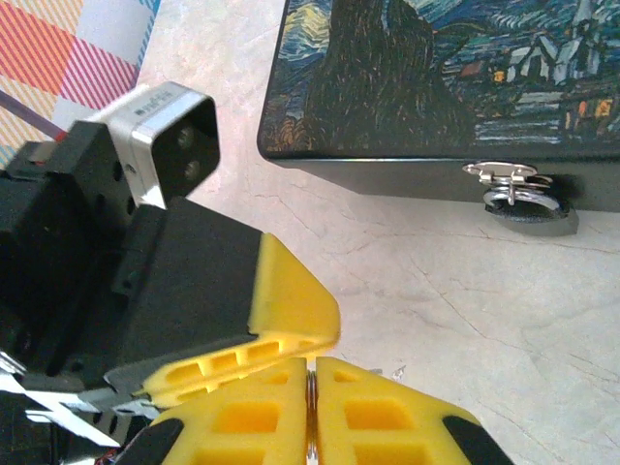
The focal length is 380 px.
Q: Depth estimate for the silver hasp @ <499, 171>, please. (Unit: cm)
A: 12.7 cm
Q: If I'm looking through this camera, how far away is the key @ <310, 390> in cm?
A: 7.7 cm
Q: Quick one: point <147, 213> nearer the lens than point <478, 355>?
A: yes
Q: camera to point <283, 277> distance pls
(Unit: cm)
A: 11.6 cm
